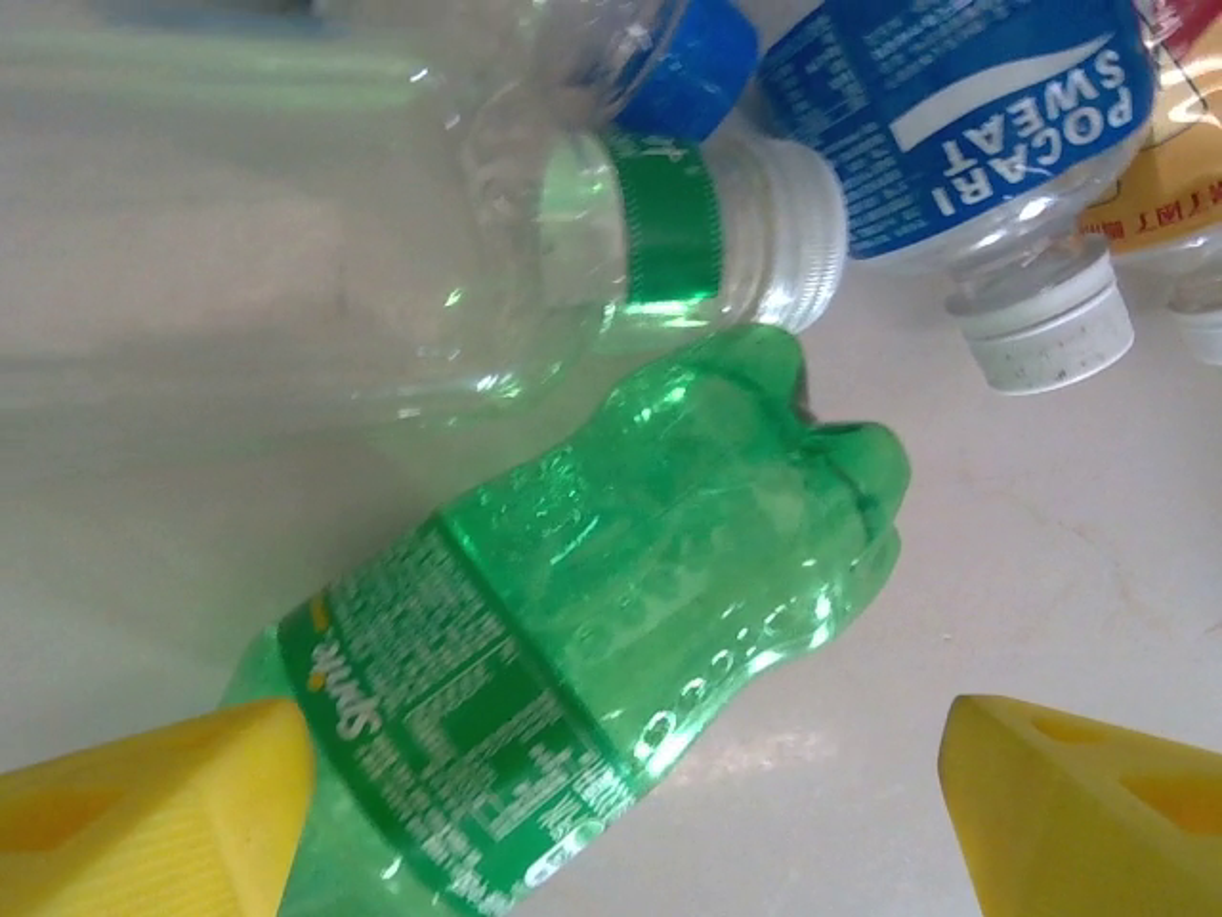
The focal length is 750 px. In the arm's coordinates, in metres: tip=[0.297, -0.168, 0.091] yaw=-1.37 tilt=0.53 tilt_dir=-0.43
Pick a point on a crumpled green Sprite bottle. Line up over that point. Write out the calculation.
Crumpled green Sprite bottle: at (573, 669)
Spot straight below the gripper: (590, 698)
Error right in the image ≈ -0.002 m
Error up in the image ≈ 0.005 m
Image right, in the arm's axes = (cos(yaw), sin(yaw)) = (cos(-1.37), sin(-1.37)) = (0.199, -0.980)
Image up, in the arm's axes = (-sin(yaw), cos(yaw)) = (0.980, 0.199)
Move = error right × image right + error up × image up = -0.002 × (0.199, -0.980) + 0.005 × (0.980, 0.199) = (0.005, 0.003) m
Goal = tip + move = (0.297, -0.168) + (0.005, 0.003) = (0.302, -0.165) m
Distance to move = √(0.005² + 0.003²) = 0.006 m
Lined up before the move (within 0.02 m)? 0.006 < 0.02, so yes
